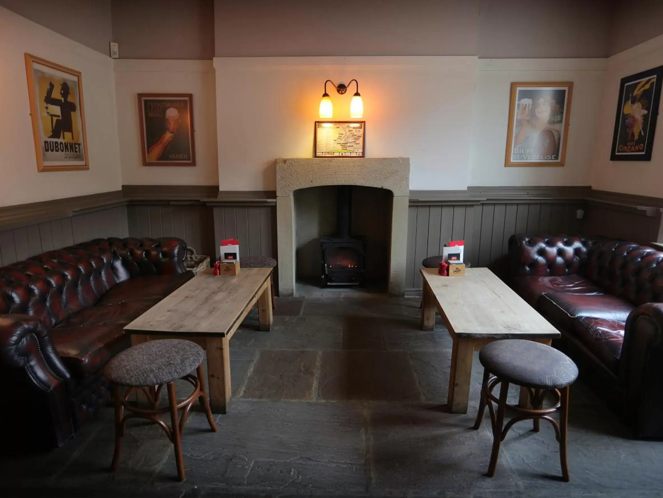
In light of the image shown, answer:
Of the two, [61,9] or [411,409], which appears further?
[61,9]

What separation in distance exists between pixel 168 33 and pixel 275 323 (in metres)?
3.36

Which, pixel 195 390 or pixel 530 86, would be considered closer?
pixel 195 390

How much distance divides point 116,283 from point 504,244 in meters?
4.18

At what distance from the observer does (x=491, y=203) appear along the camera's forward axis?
4.74 m

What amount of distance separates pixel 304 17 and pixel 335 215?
88.4 inches

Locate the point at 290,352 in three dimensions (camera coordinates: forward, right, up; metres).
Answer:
(3.36, -0.33, -0.85)

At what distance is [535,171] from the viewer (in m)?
4.68

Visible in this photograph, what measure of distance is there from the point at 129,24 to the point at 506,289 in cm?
470

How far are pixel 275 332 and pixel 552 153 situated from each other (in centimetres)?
369

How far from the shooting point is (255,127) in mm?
4531

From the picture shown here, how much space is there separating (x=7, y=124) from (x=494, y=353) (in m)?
3.77

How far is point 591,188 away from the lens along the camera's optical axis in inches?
184

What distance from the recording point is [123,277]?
3849 mm

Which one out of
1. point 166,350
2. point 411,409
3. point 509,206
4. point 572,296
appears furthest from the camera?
point 509,206

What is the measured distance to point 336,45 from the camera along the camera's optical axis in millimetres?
4379

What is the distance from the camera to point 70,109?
3919 mm

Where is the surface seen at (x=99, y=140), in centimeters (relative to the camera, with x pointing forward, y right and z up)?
(441, -244, 114)

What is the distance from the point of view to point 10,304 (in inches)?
105

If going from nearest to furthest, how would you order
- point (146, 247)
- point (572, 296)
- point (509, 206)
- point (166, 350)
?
point (166, 350)
point (572, 296)
point (146, 247)
point (509, 206)

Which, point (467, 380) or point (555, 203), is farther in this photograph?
point (555, 203)

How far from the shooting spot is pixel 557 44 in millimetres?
4429

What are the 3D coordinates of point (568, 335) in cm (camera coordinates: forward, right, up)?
(297, 175, -64)
